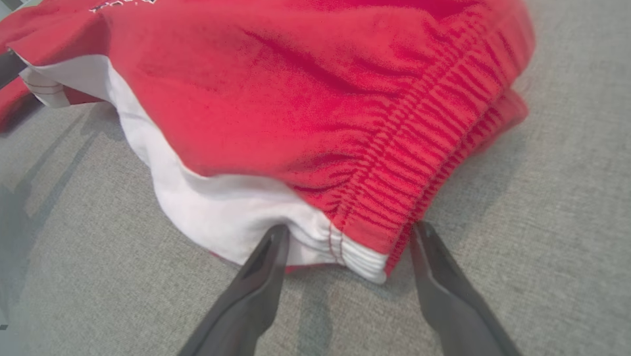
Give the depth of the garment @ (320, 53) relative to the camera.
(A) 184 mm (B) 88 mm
(B) 88 mm
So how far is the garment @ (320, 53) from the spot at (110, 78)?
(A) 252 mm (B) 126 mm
(B) 126 mm
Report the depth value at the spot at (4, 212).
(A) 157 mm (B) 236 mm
(B) 236 mm
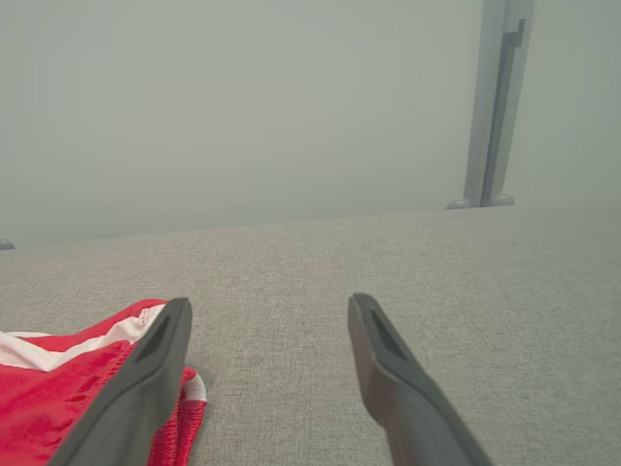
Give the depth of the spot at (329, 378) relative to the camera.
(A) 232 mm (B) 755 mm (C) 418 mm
(A) 232 mm
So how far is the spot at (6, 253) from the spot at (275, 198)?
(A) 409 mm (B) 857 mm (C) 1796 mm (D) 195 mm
(A) 409 mm
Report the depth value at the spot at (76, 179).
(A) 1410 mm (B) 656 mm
(B) 656 mm
